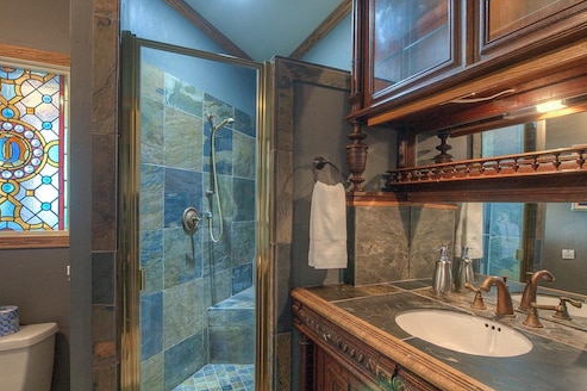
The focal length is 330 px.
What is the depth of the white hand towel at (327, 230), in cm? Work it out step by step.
Opposite edges: (327, 183), (327, 269)
Physical size ~ 36.3 cm
Size in the image = 269 - 183 = 86 px
Depth = focal length * physical size / size in the image = 330 * 36.3 / 86 = 139.3 cm
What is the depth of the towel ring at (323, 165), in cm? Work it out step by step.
Opposite edges: (312, 163), (344, 178)
Physical size ~ 16.3 cm
Size in the image = sqrt((344 - 312)**2 + (178 - 163)**2) = 35 px
Depth = focal length * physical size / size in the image = 330 * 16.3 / 35 = 153.7 cm
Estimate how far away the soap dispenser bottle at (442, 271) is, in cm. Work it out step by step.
Opposite edges: (442, 246), (442, 296)
Physical size ~ 20.2 cm
Size in the image = 296 - 246 = 50 px
Depth = focal length * physical size / size in the image = 330 * 20.2 / 50 = 133.3 cm
